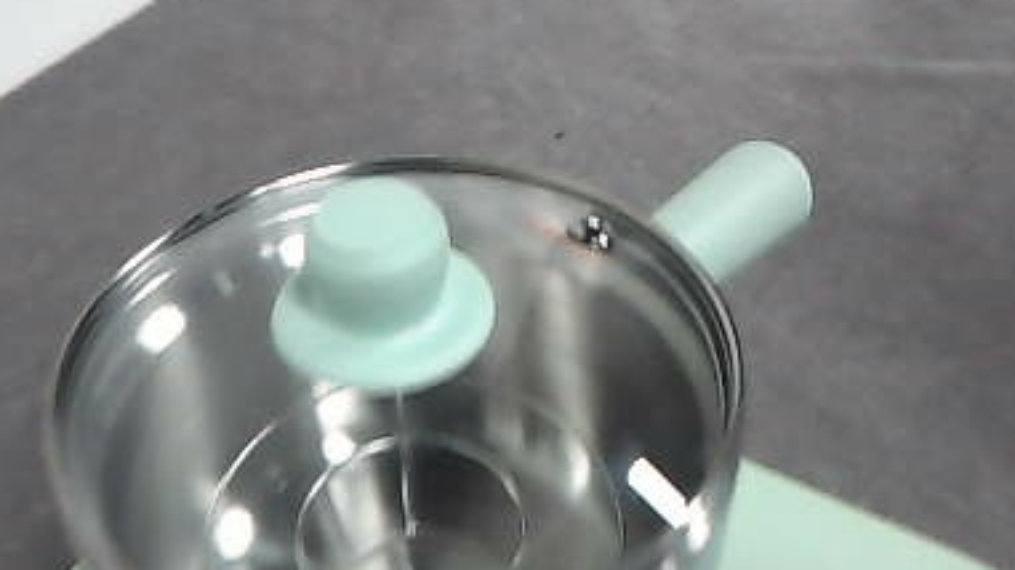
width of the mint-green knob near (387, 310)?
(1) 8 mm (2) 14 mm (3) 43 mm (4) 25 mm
(3)
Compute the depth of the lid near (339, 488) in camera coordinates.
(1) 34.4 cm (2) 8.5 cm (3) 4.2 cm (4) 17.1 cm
(1)
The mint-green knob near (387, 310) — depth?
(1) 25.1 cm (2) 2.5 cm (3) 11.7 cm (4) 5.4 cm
(1)
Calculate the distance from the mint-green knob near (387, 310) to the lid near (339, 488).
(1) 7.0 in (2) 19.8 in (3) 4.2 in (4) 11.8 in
(3)
